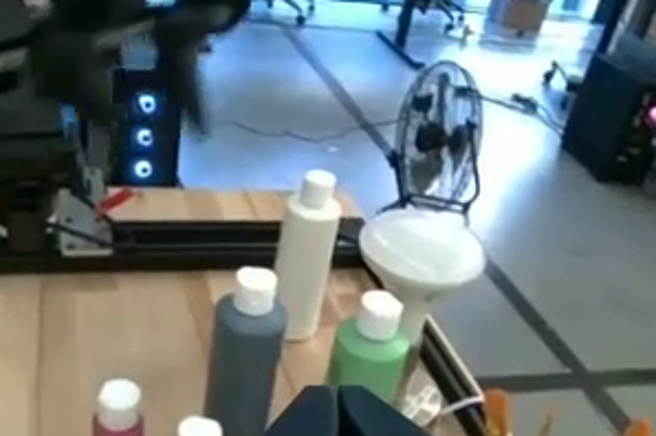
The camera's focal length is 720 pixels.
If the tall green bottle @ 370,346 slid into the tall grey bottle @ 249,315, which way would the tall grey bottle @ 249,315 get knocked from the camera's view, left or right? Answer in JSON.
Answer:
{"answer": "left"}
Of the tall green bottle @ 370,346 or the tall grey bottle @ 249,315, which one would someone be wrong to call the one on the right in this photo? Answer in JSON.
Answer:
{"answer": "the tall grey bottle"}
